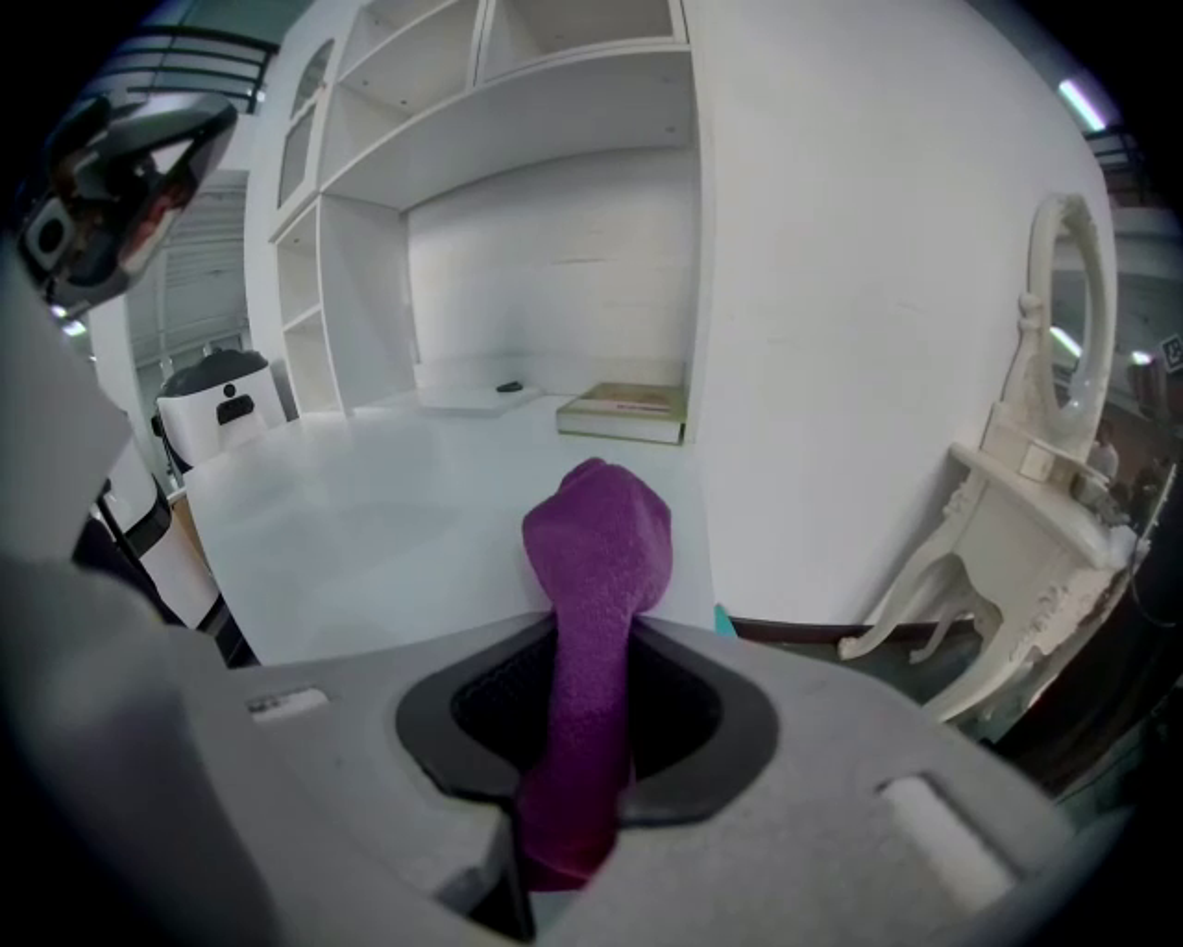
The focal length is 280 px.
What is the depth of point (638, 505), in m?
0.11
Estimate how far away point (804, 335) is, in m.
0.42
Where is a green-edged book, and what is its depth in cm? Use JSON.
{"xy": [625, 413], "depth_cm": 33.0}
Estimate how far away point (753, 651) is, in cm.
6.7
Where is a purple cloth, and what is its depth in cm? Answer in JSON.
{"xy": [597, 541], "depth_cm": 10.1}
